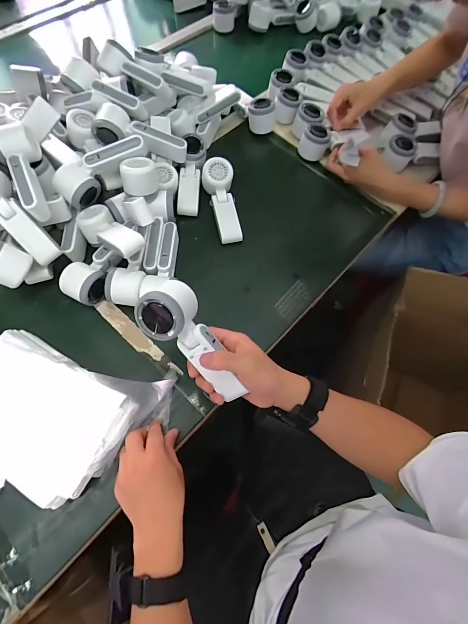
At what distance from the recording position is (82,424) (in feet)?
1.391

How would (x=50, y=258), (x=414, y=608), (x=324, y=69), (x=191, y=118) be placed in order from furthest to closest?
(x=324, y=69), (x=191, y=118), (x=50, y=258), (x=414, y=608)

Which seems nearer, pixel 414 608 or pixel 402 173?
pixel 414 608

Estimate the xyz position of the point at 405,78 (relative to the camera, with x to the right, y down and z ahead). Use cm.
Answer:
(35.7, -48.6, 66.4)

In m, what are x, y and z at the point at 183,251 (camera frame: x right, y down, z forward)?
(-0.097, -0.114, 0.606)

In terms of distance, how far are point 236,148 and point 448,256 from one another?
0.573m

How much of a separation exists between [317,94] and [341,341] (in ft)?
3.000

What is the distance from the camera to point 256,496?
604 mm

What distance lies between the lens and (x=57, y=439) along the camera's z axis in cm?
41.4

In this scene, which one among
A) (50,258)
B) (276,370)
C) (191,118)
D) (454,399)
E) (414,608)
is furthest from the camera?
(454,399)

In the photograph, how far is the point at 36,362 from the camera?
44.8cm

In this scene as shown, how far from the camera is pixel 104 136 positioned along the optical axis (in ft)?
1.849

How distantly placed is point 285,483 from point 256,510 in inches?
3.12

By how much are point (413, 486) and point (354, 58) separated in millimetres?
944

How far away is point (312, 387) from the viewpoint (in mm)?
395

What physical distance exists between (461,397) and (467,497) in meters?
1.003

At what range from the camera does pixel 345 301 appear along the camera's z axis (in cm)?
130.8

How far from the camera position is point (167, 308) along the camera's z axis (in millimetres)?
346

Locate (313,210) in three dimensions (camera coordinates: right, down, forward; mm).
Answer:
(195, -250, 786)

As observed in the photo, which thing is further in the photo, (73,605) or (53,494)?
(73,605)

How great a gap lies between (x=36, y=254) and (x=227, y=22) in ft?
2.824

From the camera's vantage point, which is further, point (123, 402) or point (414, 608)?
point (123, 402)

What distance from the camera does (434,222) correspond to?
28.93 inches
